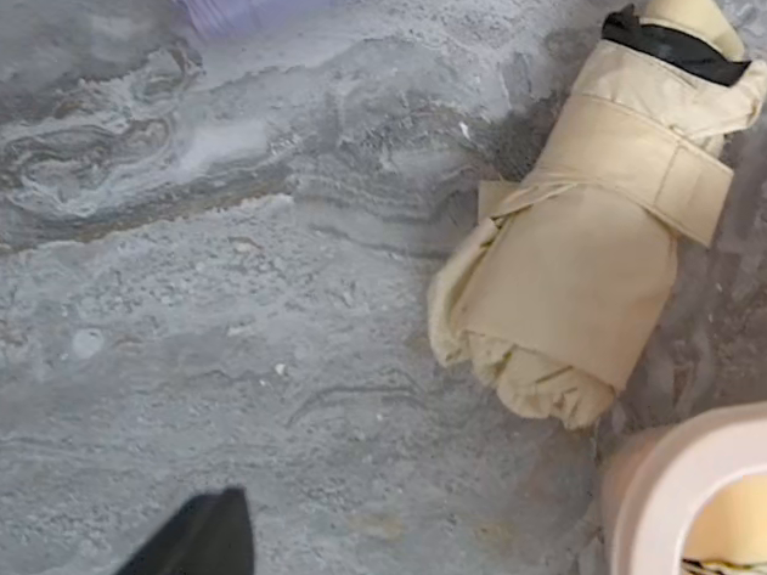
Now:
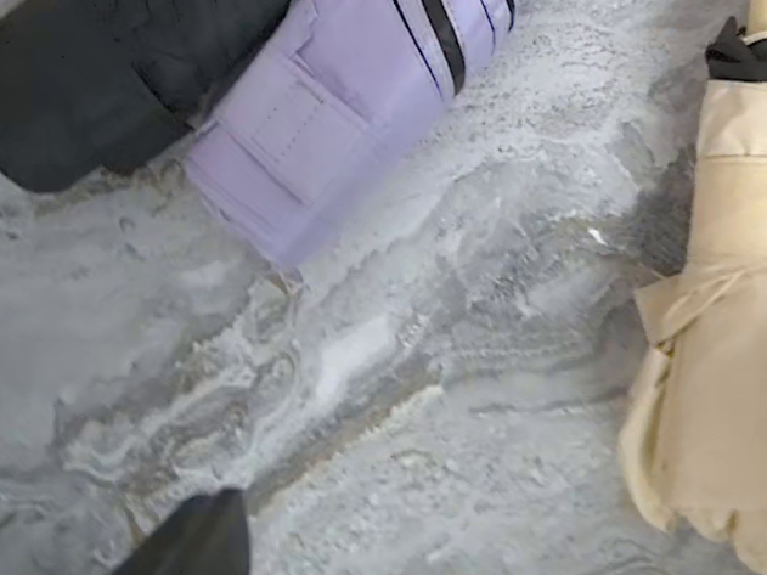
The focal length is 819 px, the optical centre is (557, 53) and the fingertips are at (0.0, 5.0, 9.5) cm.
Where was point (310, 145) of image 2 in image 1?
out of view
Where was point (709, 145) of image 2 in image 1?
[584, 86]
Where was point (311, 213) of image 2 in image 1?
[250, 4]
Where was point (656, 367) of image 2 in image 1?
[485, 234]
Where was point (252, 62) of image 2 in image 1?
out of view
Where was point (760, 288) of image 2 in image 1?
[587, 197]
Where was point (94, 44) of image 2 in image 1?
out of view
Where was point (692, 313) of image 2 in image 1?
[527, 201]
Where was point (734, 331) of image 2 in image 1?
[557, 221]
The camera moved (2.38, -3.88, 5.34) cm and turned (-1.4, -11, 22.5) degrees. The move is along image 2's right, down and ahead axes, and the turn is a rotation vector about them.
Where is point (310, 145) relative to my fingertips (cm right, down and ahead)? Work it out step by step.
Same point in image 1: out of view, so can't triangulate
Estimated depth ~ 26.1 cm
Right of the camera ~ -7.9 cm
Down from the camera ~ 2.7 cm
Offset = (right, down, depth) - fingertips = (-7.9, 2.7, 26.1) - (0.0, 5.0, 9.5) = (-7.9, -2.3, 16.6) cm
If I closed now, would that point be between the fingertips? no
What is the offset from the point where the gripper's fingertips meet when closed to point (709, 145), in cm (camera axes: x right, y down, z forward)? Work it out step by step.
Same point in image 1: (584, 86)
Lens distortion: small
With the camera's turn undone = (584, 86) rotated by (1.4, 11, -22.5) degrees = (747, 23)
Disparity in y = 23 - 145 = -122 px
Pixels from centre = 23 - 53 = -30 px
Depth = (focal length * move down - pixels from centre * move ahead) / disparity = (819 * (-3.88) - (-30) * 5.34) / (-122) = (-3177.72 - (-160.2)) / (-122) = -3017.52 / (-122) = 24.7 cm
Right of the camera ~ 4.6 cm
Down from the camera ~ 2.6 cm
Offset = (right, down, depth) - fingertips = (4.6, 2.6, 24.7) - (0.0, 5.0, 9.5) = (4.6, -2.4, 15.2) cm
If I closed now, would that point be between the fingertips? no
